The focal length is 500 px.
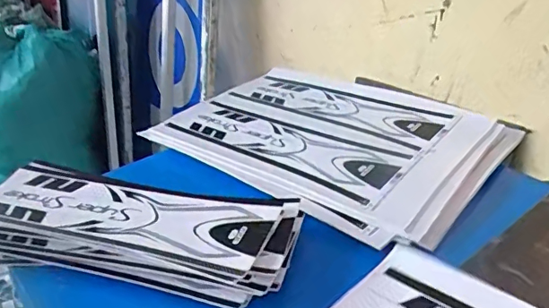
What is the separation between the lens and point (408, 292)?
33.6 centimetres

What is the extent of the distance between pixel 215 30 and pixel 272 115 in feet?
3.195

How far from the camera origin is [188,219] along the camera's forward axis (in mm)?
408

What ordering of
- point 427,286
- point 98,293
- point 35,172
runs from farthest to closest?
point 35,172
point 98,293
point 427,286

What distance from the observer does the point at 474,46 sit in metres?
1.017

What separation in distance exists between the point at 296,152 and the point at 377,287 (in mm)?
212

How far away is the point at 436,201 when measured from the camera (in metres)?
0.433

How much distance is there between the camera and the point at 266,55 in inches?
60.93

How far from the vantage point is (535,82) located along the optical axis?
3.106ft

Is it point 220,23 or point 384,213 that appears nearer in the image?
point 384,213

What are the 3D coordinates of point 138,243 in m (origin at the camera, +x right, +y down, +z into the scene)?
(-0.107, 0.071, 0.391)

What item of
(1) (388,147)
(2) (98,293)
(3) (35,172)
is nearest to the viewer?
(2) (98,293)

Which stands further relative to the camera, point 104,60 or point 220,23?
point 104,60

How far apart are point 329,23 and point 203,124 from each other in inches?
32.66

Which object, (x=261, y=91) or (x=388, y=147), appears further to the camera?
(x=261, y=91)

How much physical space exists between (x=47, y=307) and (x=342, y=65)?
1.016 metres

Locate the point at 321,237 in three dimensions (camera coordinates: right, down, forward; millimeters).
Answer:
(39, 70, 413)

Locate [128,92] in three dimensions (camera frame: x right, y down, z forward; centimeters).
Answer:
(-57.9, -24.4, 197.6)

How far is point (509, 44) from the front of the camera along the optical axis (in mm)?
951

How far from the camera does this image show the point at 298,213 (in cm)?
41.6

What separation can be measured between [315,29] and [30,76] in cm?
96.4

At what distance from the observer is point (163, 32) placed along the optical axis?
1695 millimetres

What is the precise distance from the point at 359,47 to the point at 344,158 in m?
0.816
